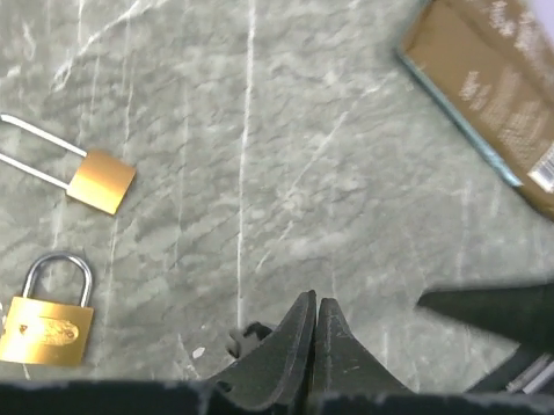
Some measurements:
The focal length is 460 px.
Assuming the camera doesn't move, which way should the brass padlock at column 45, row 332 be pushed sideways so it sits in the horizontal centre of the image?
right
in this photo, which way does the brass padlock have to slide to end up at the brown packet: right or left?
right
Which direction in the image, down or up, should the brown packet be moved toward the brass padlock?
down
